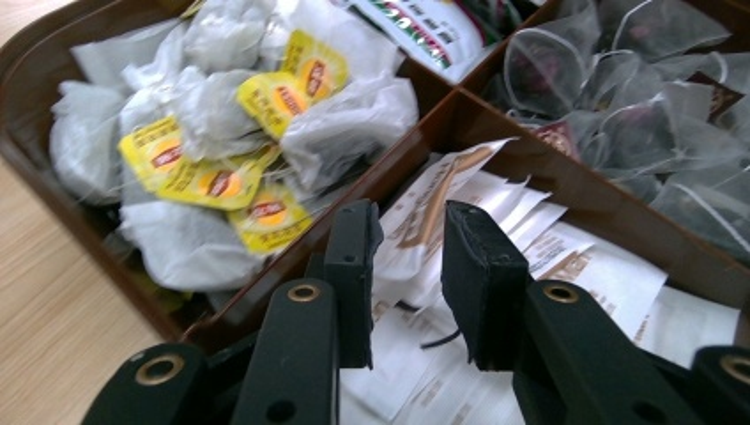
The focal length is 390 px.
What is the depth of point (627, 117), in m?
0.150
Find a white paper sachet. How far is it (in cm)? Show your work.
Pixel: (409, 218)
Opposite edges: (378, 276), (463, 150)
Size in pixels = √((463 − 378)² + (276 − 150)²) = 152 px
True size ≈ 5.7 cm
Depth = focal length × true size / size in pixels = 390 × 5.7 / 152 = 14.6 cm
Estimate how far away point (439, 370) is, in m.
0.125
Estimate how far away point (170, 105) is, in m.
0.158
